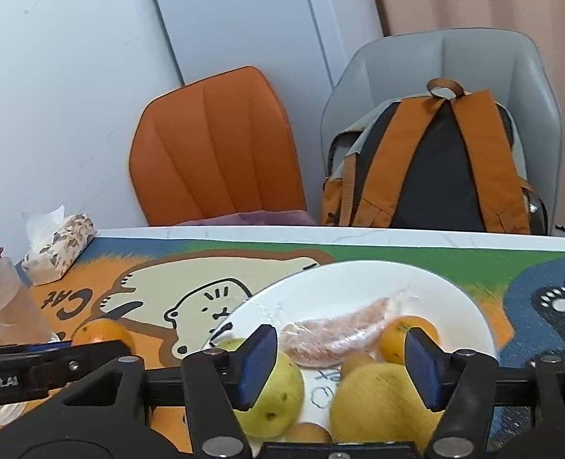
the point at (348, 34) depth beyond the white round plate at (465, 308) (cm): 69.6
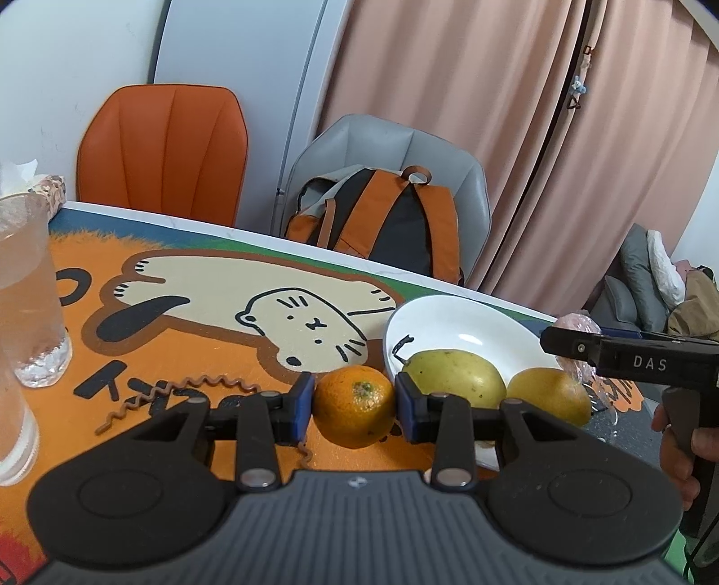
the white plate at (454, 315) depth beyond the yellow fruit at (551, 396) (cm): 11.0
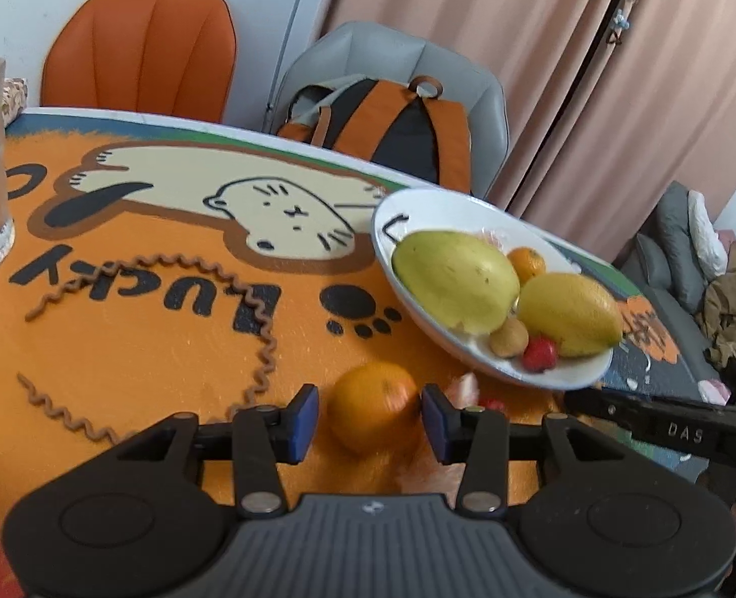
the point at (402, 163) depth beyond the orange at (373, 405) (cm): 46.5
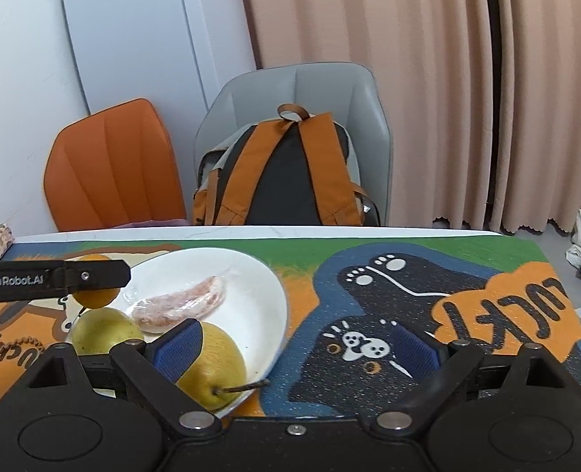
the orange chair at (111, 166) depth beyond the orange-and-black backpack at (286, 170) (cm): 34.0
